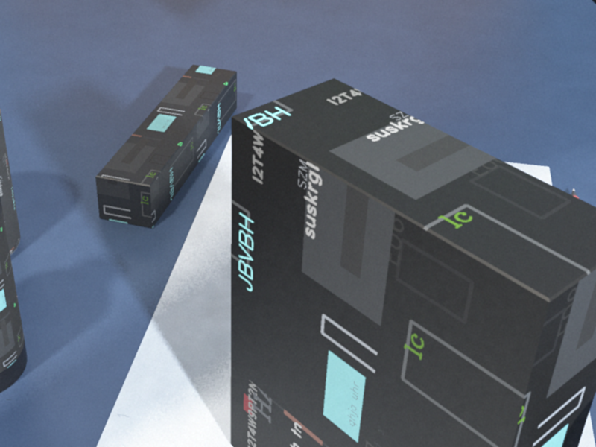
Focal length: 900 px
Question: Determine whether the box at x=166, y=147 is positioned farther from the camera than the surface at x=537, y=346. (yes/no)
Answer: yes

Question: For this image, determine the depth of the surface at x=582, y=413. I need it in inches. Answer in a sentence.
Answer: The z-distance from the camera to the surface at x=582, y=413 is 14.8 in.

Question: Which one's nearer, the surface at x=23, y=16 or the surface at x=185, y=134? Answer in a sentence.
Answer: Between the surface at x=23, y=16 and the surface at x=185, y=134, the one more in the foreground is the surface at x=185, y=134.

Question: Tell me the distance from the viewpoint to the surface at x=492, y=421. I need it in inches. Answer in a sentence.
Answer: The surface at x=492, y=421 has a depth from the camera of 13.2 in.

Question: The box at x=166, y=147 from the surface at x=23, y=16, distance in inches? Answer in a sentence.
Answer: Measured point to point, the box at x=166, y=147 and the surface at x=23, y=16 are 15.8 in apart.

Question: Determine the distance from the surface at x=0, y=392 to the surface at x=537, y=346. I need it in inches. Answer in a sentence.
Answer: The direct distance between the surface at x=0, y=392 and the surface at x=537, y=346 works out to 13.7 in.

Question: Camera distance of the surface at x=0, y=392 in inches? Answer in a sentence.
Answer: The distance from the camera to the surface at x=0, y=392 is 21.0 in.

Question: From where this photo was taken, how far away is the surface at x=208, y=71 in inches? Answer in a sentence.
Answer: Relative to the camera, the surface at x=208, y=71 sits at a depth of 32.2 in.

